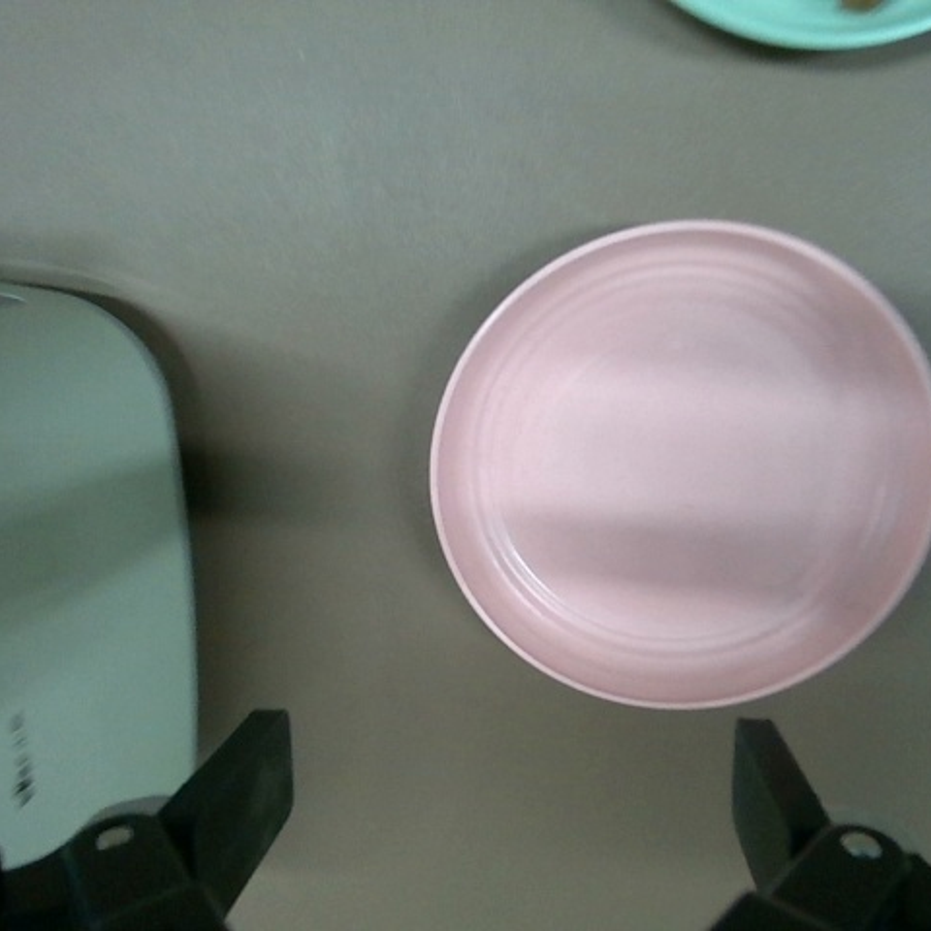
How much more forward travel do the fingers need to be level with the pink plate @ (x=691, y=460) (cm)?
About 15.4 cm.
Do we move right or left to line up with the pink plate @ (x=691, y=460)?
Right.
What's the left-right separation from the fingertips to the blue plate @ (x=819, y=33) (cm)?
It comes to 9.8 cm to the right.
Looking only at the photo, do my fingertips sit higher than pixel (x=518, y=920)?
Yes.
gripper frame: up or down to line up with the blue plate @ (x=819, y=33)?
In the tool frame, the vertical direction toward the blue plate @ (x=819, y=33) is up.
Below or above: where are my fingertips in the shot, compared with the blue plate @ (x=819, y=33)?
The fingertips appear below the blue plate @ (x=819, y=33) in the shot.
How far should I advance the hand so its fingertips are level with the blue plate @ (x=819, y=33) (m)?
0.109 m ahead.
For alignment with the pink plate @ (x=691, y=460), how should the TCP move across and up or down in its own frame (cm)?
The gripper should go 6.4 cm to the right and 5.4 cm up.
